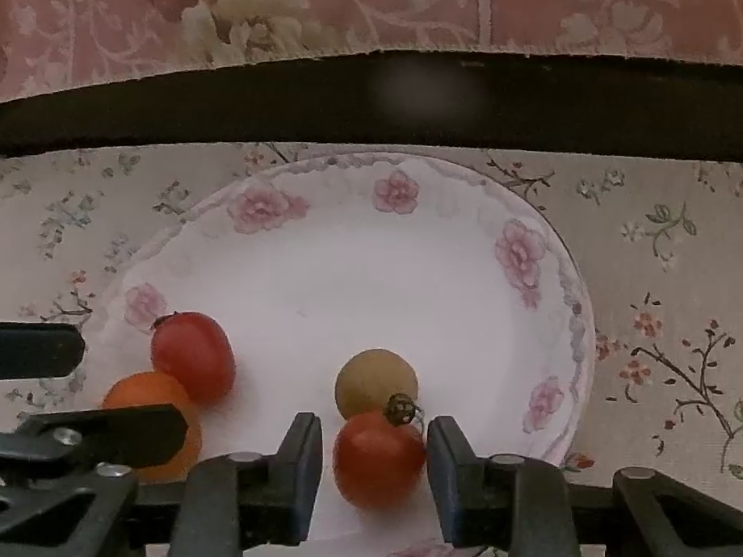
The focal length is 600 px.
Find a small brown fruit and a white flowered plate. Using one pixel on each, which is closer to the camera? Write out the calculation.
Small brown fruit: pixel (372, 376), depth: about 18.7 cm
White flowered plate: pixel (327, 259), depth: about 24.8 cm
Comparison: 18.7 < 24.8
Closer: small brown fruit
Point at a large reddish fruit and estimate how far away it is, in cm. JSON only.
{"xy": [188, 343], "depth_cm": 20.5}
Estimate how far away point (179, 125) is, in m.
0.333
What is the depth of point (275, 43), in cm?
27.3
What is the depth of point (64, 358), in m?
0.184
